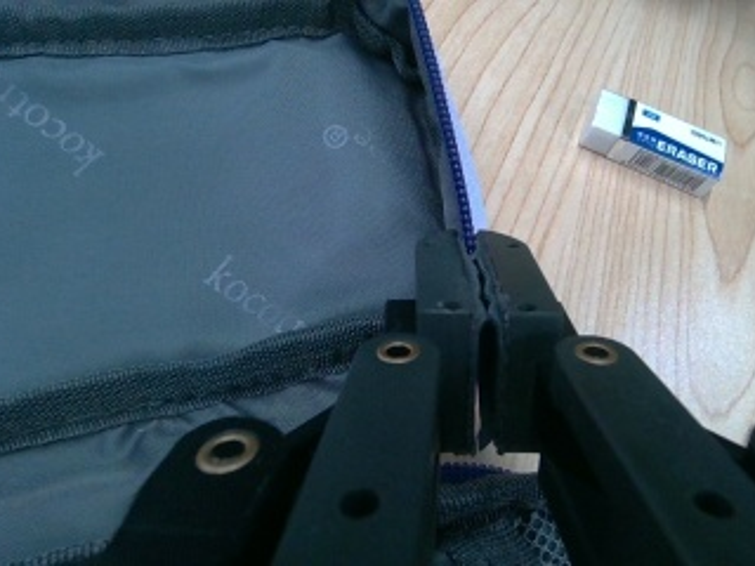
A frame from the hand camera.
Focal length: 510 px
From the image, the width of the eraser is estimated at 1.9 centimetres.
The eraser is at a depth of 15.5 centimetres.
